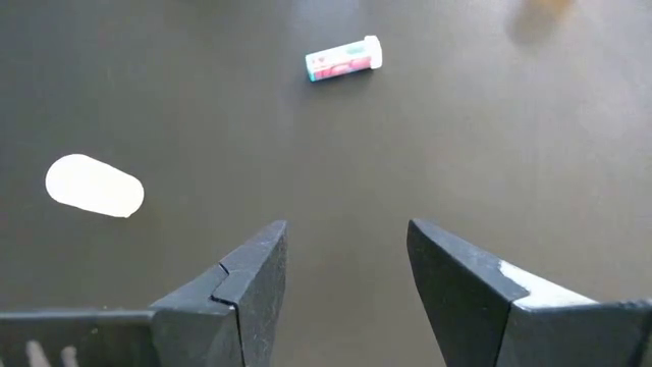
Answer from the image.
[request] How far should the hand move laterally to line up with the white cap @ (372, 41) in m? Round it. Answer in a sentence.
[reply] The horizontal offset in the image from the tool tip to the white cap @ (372, 41) is 0.03 meters right.
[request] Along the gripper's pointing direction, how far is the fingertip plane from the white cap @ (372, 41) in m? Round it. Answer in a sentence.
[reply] The forward distance from the fingertips along the gripper's axis to the white cap @ (372, 41) is 0.21 meters.
